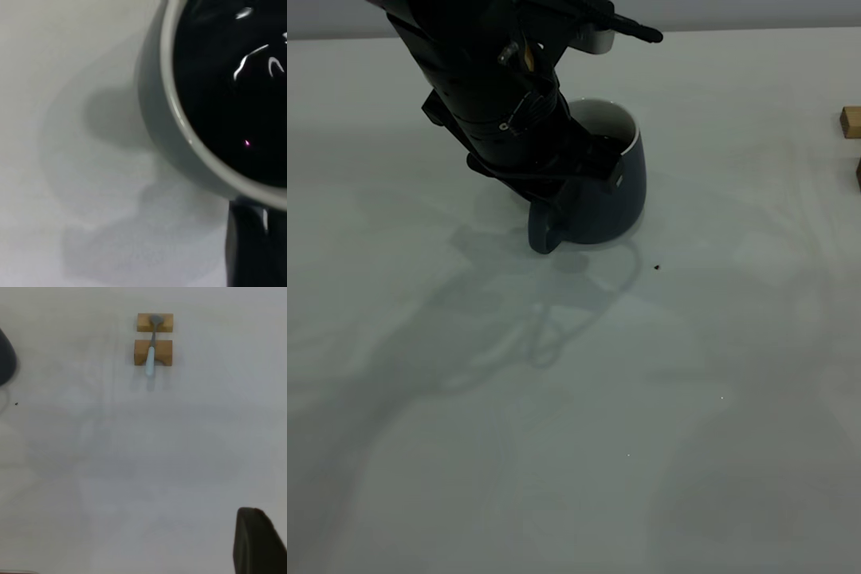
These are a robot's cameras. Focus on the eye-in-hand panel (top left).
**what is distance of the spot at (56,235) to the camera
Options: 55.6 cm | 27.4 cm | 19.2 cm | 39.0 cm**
19.2 cm

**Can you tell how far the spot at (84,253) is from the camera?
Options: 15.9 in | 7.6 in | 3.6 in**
7.6 in

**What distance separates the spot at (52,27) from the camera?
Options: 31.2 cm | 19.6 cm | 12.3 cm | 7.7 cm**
19.6 cm

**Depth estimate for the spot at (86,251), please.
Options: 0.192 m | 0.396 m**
0.192 m

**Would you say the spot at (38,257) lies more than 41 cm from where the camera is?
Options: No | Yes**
No

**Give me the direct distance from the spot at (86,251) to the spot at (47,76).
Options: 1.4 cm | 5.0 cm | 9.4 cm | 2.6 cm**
9.4 cm

